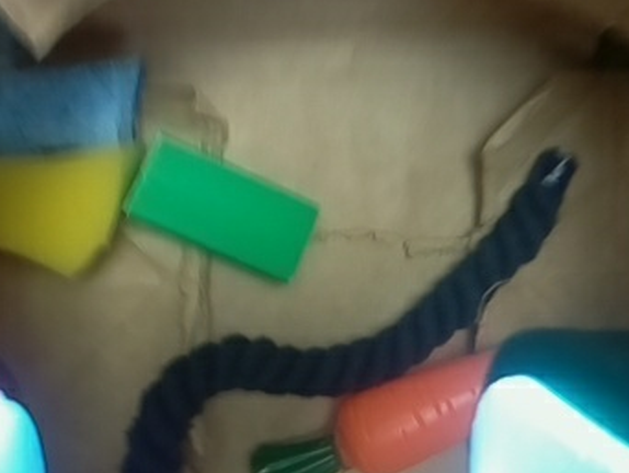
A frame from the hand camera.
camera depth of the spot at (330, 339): 23 cm.
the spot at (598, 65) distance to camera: 22 cm.
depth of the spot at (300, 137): 22 cm.
